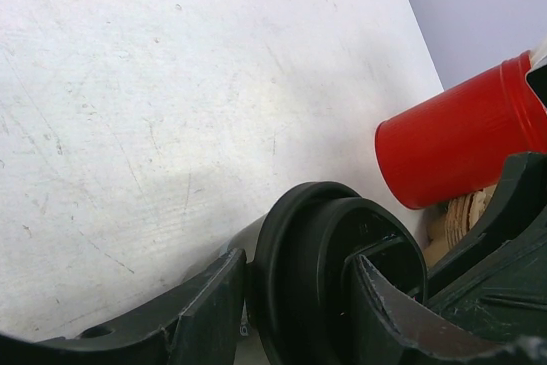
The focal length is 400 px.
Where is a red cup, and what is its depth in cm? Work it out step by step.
Position in the image: (444, 149)
Opposite edges: (445, 92), (491, 184)
Size in pixels = √((491 - 445)² + (184 - 92)²) = 103 px
Physical size ≈ 9.7 cm
Distance from the camera = focal length × physical size / size in pixels = 400 × 9.7 / 103 = 37.7 cm
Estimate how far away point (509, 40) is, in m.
0.616
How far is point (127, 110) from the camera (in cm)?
21.0
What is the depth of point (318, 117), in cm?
33.9
